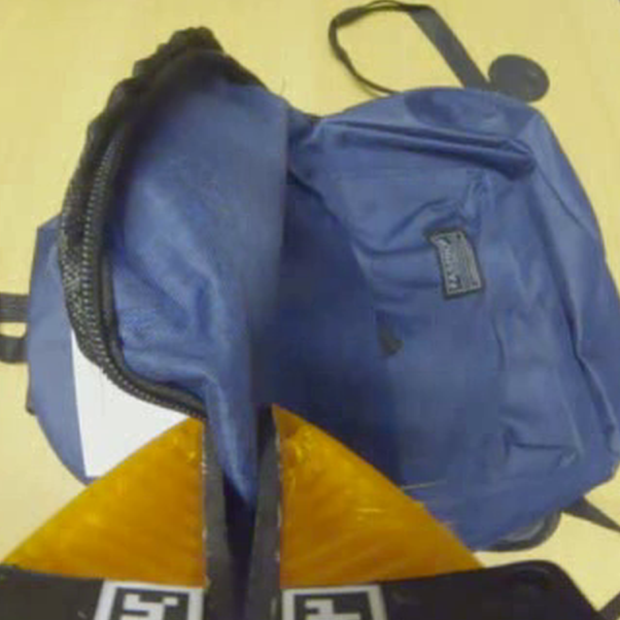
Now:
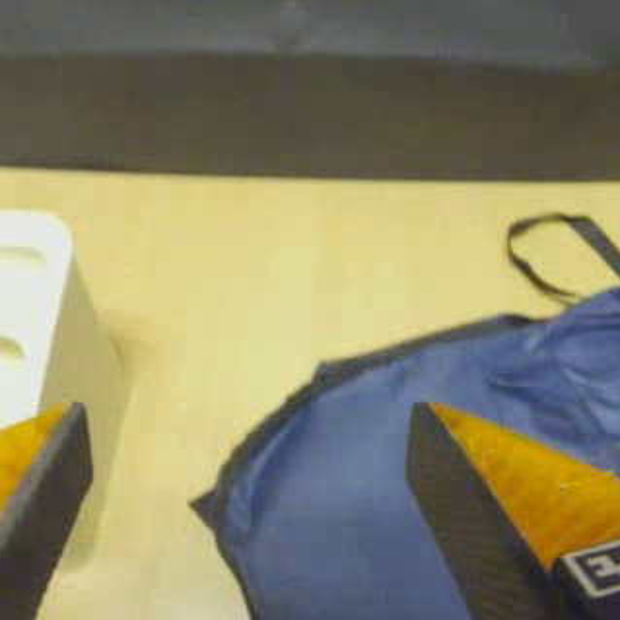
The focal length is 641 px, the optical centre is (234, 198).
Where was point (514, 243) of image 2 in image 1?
[338, 32]
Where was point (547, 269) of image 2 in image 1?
[368, 62]
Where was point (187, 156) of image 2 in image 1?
out of view
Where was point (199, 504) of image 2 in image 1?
out of view
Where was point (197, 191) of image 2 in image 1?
out of view
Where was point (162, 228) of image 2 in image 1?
out of view
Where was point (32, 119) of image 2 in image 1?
out of view
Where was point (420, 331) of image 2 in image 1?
hidden
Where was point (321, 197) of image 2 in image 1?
out of view
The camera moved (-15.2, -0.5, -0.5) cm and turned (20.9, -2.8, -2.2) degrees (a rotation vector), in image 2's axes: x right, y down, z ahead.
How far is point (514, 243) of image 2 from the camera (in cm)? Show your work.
Match in image 1: (338, 32)
Lens distortion: too large to triangulate
Depth by eye ~ 59.5 cm
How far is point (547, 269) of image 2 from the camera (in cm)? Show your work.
Match in image 1: (368, 62)
Lens distortion: too large to triangulate
Depth by eye ~ 56.3 cm
